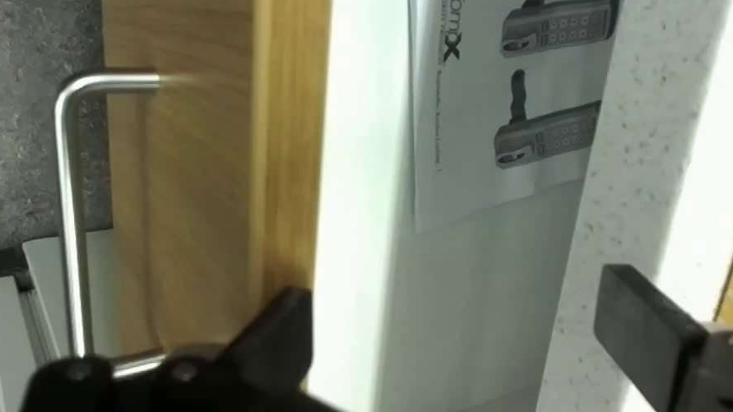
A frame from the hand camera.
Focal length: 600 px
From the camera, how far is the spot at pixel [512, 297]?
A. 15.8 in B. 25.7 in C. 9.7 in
A. 15.8 in
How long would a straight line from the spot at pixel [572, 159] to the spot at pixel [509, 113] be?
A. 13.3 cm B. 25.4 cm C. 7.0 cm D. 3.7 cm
C. 7.0 cm
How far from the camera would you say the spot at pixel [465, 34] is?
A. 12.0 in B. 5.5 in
A. 12.0 in
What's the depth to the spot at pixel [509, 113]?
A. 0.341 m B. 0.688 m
A. 0.341 m
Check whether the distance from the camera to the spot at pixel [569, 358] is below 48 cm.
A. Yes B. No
A. Yes
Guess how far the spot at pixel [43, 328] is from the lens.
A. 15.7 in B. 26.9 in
B. 26.9 in
